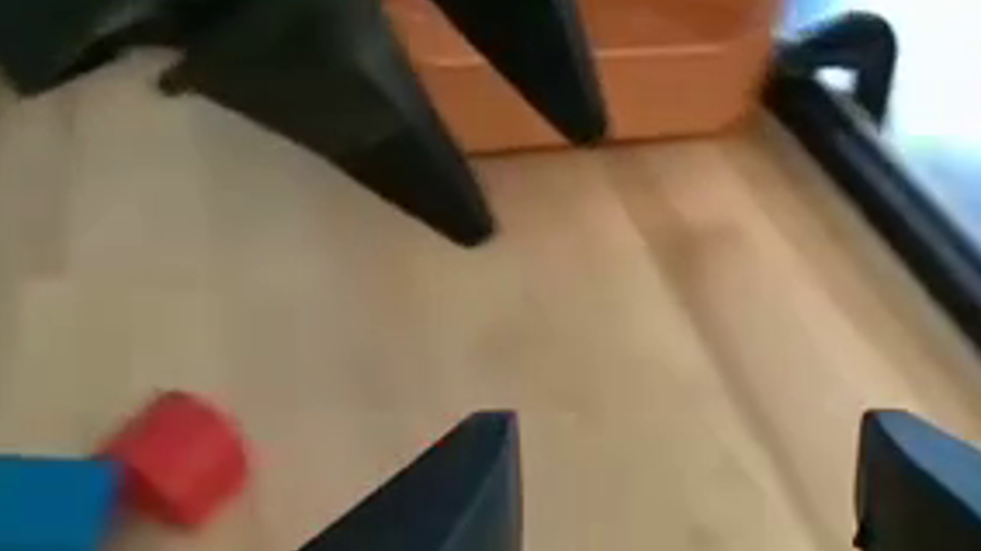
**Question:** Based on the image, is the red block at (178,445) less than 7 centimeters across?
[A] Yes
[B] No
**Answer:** A

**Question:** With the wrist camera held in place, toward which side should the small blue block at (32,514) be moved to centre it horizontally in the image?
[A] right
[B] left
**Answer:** A

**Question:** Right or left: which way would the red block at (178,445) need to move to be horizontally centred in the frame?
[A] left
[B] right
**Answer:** B

